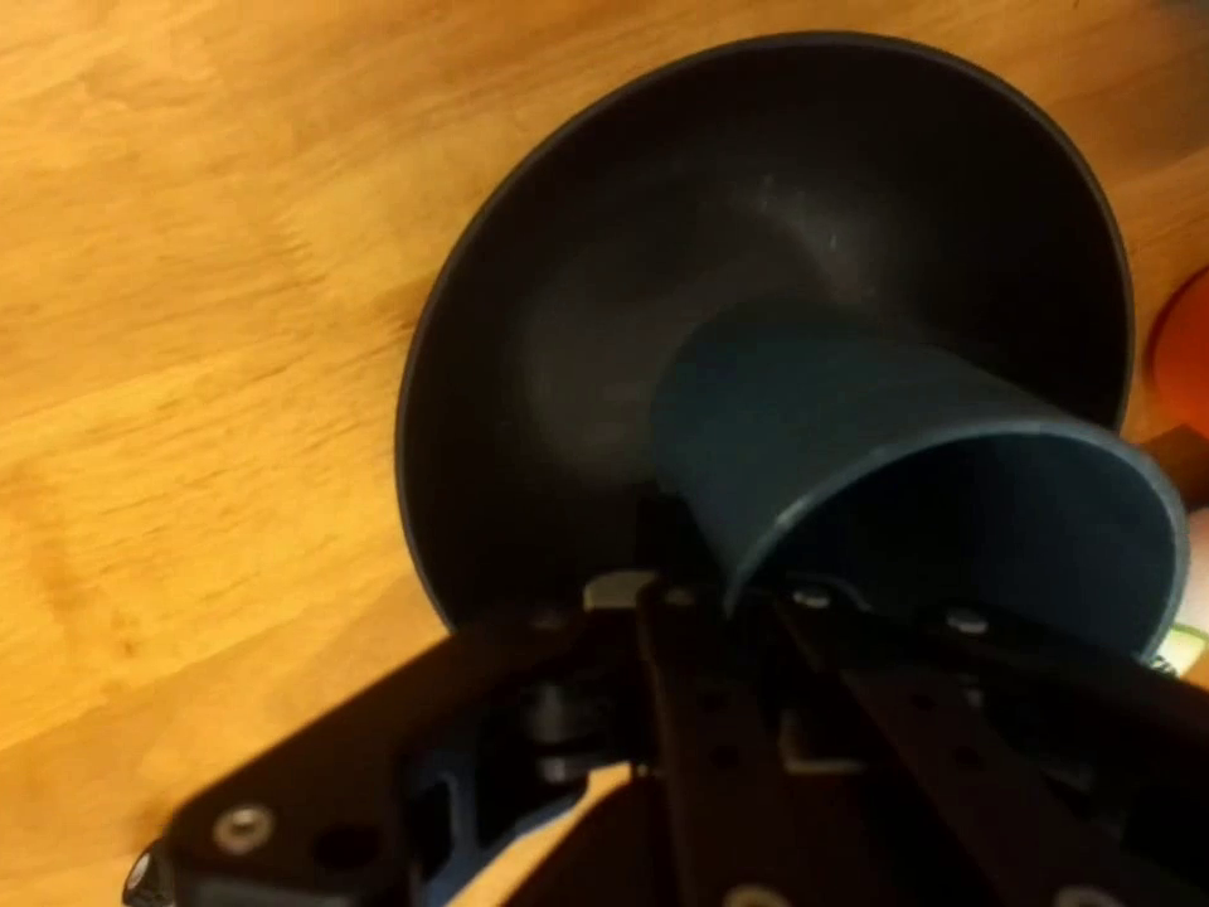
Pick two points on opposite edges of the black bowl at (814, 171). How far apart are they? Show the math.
Real span ≈ 15.1 cm
Edge pixels: (399, 403), (1094, 179)
Span in pixels = √((1094 - 399)² + (403 - 179)²) = 730 px
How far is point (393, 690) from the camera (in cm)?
10.6
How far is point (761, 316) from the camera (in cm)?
18.8
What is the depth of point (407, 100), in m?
0.23
